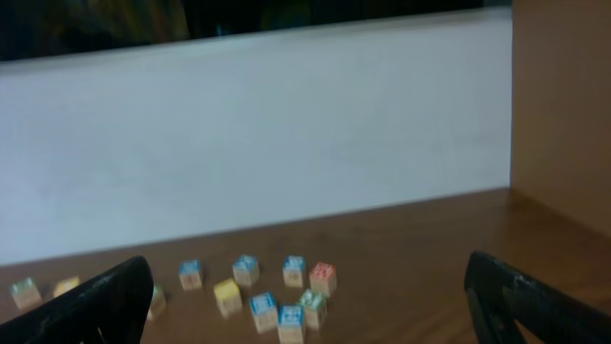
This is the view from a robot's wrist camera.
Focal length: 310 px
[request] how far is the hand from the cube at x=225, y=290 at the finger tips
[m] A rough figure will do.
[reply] 0.38m
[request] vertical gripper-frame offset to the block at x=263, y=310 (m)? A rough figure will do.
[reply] 0.25m down
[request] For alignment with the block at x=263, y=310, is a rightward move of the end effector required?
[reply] no
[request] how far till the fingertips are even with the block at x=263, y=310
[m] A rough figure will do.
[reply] 0.21m
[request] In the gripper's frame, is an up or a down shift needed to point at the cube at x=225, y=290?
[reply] down
